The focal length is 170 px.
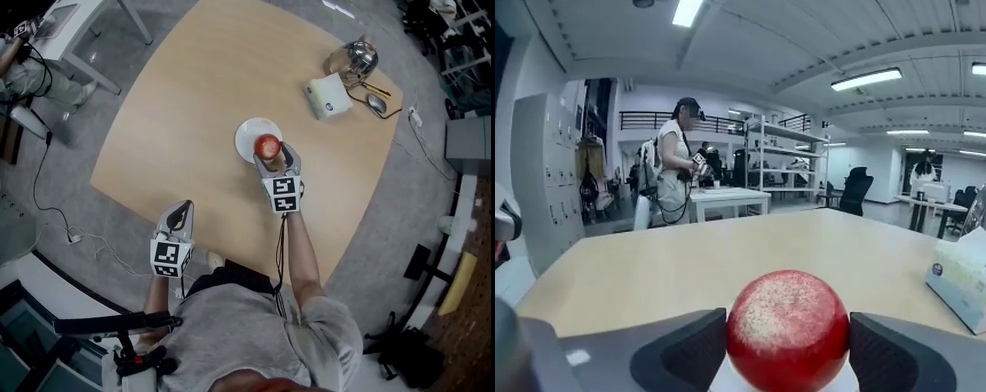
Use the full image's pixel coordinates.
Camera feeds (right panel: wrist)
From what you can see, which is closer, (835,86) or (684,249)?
(684,249)

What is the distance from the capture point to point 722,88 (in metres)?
3.359

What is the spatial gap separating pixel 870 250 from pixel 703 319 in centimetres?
37.7

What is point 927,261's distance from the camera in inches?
8.18

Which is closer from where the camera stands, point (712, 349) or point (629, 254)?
point (712, 349)

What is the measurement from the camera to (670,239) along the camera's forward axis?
44.7 centimetres

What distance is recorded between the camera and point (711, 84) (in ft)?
10.488

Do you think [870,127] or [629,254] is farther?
[870,127]

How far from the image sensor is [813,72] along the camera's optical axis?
255.1 cm

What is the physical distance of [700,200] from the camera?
1174 millimetres

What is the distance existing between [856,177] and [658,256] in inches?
96.99

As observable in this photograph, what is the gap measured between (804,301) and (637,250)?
0.426 metres

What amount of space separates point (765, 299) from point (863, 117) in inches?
218.91

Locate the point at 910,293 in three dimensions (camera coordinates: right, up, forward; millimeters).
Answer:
(237, -133, 142)

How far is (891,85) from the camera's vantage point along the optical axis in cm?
226.6

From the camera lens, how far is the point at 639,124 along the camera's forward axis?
23.680 feet

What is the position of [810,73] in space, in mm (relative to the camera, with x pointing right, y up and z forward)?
(1058, 2176, 2616)
